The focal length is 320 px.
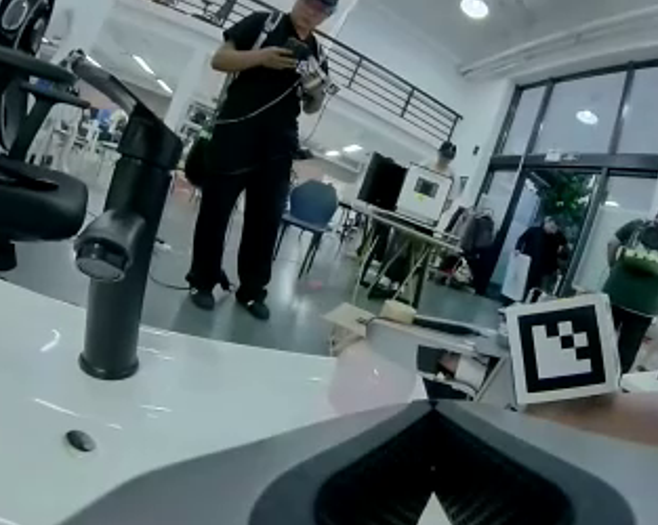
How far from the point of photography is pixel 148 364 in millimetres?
260

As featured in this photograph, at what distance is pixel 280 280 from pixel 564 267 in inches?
149.91

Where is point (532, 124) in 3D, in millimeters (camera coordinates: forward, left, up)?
(4614, -3545, 2554)

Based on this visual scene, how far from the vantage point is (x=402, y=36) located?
5617 mm

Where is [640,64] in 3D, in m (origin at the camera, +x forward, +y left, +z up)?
(2.671, -4.304, 3.022)

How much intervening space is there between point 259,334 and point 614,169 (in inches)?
182.38

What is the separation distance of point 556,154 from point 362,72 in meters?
3.872

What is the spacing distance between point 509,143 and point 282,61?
17.832ft

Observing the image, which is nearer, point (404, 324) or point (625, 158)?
point (404, 324)

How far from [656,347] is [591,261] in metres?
1.645

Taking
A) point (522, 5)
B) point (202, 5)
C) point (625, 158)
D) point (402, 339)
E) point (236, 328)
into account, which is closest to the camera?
point (402, 339)

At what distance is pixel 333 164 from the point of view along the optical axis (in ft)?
20.003

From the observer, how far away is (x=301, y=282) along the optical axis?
2.486 meters

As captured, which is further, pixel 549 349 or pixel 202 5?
pixel 202 5

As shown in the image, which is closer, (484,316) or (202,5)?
(484,316)

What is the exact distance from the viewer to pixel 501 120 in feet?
17.117

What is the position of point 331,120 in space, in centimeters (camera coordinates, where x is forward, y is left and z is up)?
(574.0, 4.9, 264.3)

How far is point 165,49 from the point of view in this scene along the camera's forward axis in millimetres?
4773

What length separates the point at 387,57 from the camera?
566.7 cm

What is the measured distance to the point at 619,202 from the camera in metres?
2.962

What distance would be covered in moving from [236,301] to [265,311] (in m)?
0.212

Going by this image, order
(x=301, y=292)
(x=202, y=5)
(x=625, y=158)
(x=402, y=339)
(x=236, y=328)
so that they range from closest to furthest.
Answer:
(x=402, y=339) → (x=236, y=328) → (x=301, y=292) → (x=625, y=158) → (x=202, y=5)

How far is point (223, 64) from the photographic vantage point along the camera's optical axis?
125.3 centimetres
